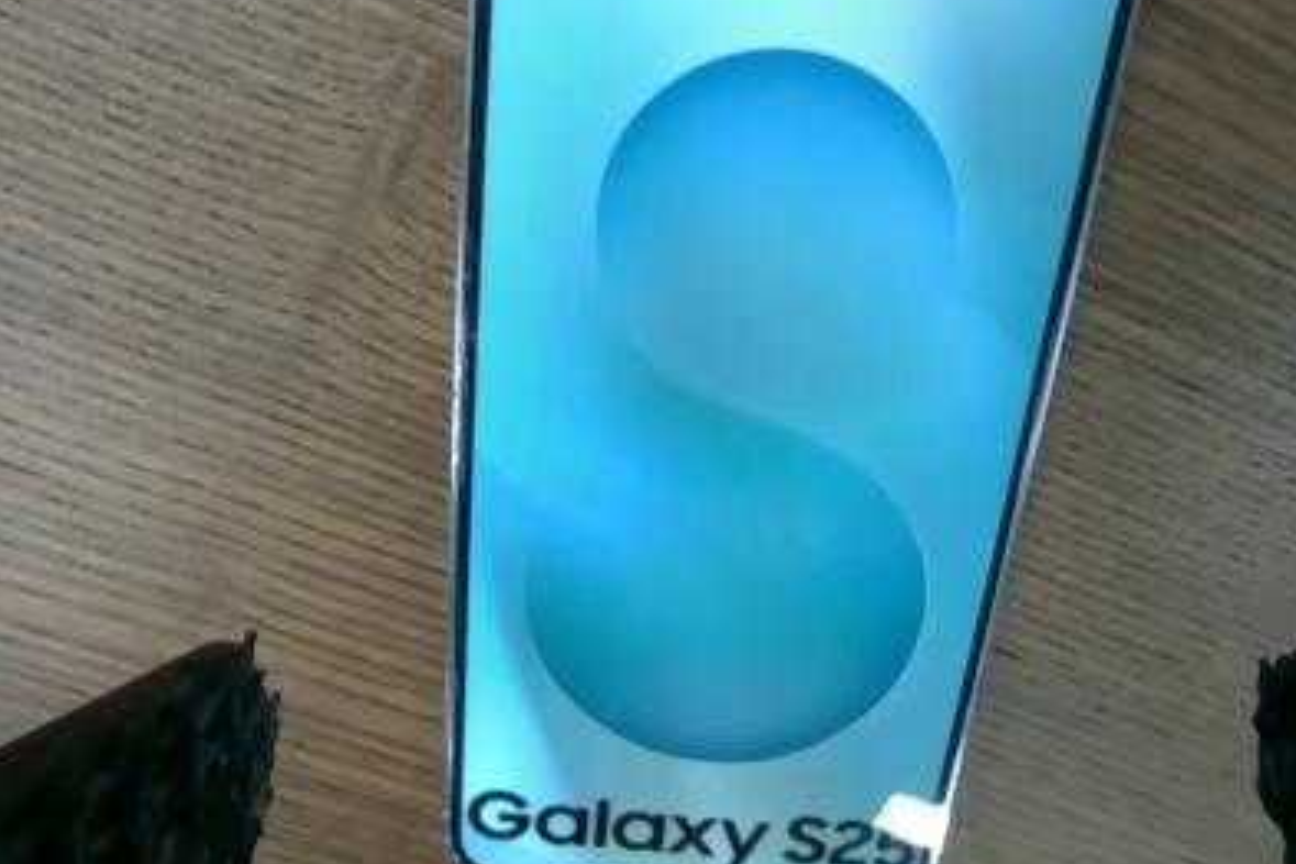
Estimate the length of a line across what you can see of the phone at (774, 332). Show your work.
True span ≈ 7.2 cm
Edge pixels: (459, 309), (1057, 353)
Span in the image = sqrt((1057 - 459)^2 + (353 - 309)^2) = 600 px
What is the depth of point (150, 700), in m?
0.08
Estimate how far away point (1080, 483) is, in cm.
14.8
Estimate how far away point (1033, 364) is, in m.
0.13
